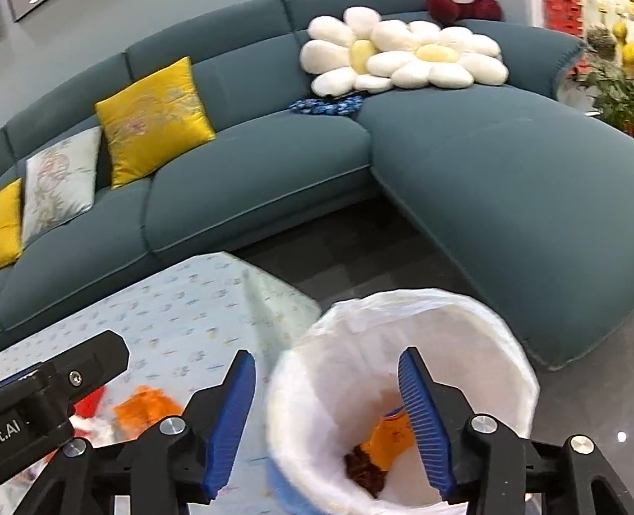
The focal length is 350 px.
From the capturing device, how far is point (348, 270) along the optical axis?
1126 millimetres

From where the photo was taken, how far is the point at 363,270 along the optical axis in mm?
1104

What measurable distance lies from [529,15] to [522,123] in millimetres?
948

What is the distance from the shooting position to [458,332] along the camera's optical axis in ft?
1.21

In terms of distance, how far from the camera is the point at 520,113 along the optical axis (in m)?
0.81

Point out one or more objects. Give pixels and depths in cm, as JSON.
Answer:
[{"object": "teal sofa", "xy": [267, 165], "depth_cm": 94.6}]

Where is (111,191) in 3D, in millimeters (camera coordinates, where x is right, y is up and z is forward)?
(-766, 254, 1122)

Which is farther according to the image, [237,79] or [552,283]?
[237,79]

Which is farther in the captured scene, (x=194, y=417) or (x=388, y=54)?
(x=388, y=54)

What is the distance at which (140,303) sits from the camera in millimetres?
538

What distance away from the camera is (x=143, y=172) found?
115.1cm

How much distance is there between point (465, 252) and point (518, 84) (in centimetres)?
94.7

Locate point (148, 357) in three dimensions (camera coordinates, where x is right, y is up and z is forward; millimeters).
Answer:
(-241, -140, 443)

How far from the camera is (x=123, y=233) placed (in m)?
0.91

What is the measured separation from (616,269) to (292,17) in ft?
4.91

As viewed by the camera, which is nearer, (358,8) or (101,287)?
(101,287)

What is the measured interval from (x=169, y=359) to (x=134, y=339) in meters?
0.09

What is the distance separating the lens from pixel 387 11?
130.7cm
